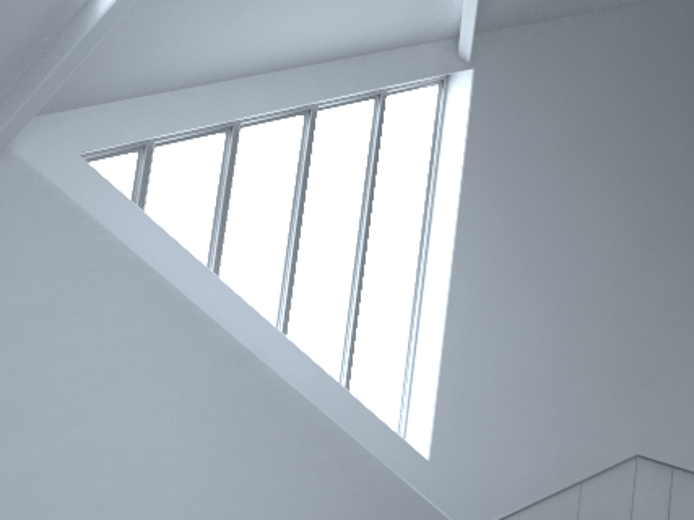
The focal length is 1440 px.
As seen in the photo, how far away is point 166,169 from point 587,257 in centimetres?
810

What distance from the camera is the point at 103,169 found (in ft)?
57.0

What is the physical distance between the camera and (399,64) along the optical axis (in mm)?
20385

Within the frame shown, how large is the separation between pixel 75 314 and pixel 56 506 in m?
2.13

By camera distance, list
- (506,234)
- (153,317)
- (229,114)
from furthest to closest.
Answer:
(506,234) > (229,114) > (153,317)

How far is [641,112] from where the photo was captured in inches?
973

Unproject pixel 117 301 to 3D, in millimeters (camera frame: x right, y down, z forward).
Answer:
(-2616, 481, 16585)

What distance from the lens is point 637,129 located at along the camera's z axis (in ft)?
80.8

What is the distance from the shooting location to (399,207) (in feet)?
69.1

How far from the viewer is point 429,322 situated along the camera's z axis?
68.3ft

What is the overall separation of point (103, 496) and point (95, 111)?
14.3ft

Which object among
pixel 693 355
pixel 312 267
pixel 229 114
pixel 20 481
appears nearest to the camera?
pixel 20 481

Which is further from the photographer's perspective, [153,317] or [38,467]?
[153,317]

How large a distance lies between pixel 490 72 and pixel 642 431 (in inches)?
264

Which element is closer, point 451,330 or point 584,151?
point 451,330

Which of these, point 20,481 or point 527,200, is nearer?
point 20,481

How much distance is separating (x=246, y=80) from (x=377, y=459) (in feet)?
17.4

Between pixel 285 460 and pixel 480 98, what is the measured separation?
6616mm

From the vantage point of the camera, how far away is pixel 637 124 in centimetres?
2462

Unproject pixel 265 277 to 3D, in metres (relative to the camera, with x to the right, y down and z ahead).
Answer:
(-1.07, 0.23, 19.06)

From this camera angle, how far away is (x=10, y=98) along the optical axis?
15141 mm

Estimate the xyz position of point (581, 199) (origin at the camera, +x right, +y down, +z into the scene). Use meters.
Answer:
(3.77, -0.98, 23.27)

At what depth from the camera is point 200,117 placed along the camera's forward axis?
1772cm
